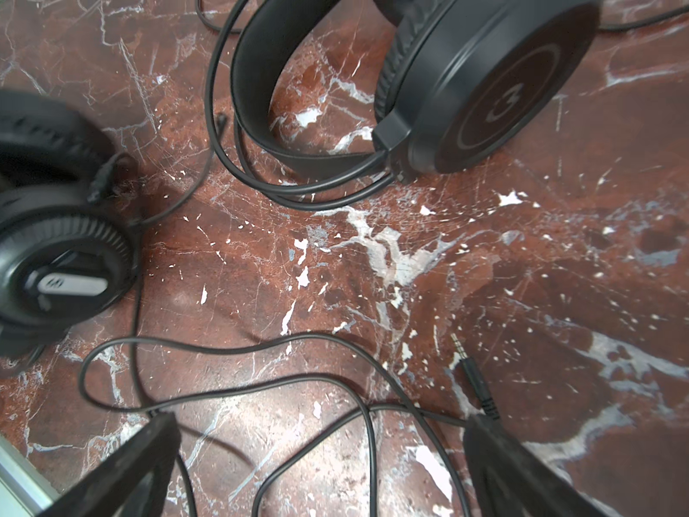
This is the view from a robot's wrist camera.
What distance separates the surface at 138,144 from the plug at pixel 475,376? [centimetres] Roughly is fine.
33 cm
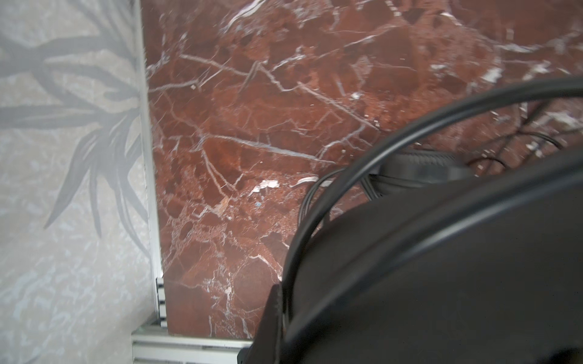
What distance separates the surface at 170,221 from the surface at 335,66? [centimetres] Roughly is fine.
38 cm
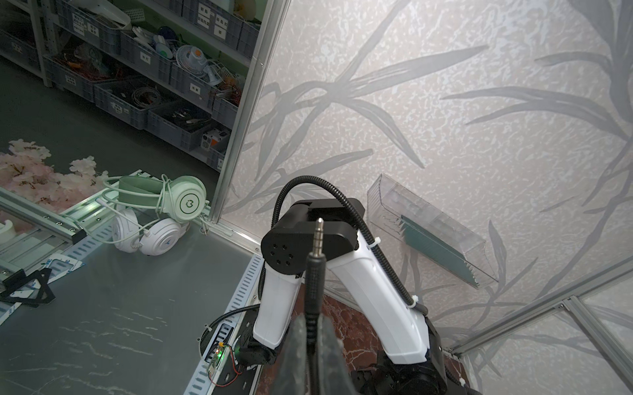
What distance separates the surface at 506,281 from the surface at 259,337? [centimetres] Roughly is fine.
76 cm
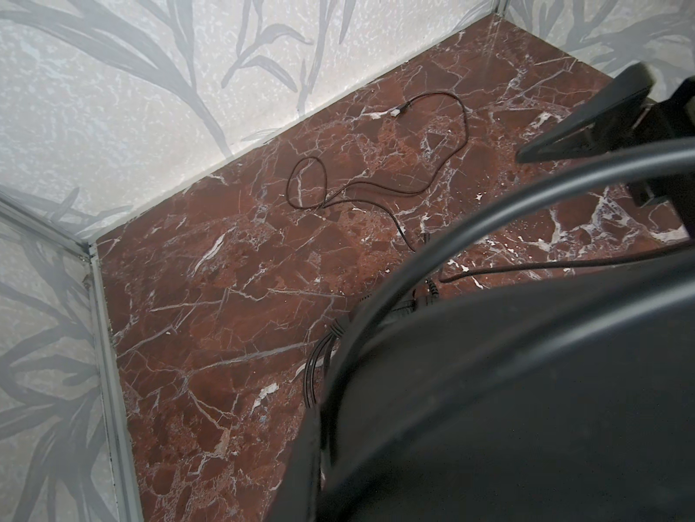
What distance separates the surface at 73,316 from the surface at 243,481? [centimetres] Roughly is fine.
47 cm
